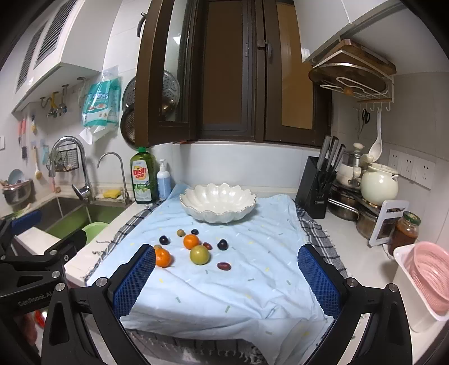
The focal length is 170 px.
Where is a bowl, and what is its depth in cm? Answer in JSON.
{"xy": [212, 203], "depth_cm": 73.0}
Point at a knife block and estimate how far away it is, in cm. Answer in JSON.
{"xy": [312, 195], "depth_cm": 60.8}
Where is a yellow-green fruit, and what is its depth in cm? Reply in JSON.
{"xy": [200, 255], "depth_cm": 39.0}
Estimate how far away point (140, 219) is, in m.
0.58
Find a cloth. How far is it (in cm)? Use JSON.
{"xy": [264, 298], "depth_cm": 29.3}
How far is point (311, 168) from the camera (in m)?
0.59
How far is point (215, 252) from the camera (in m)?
0.45
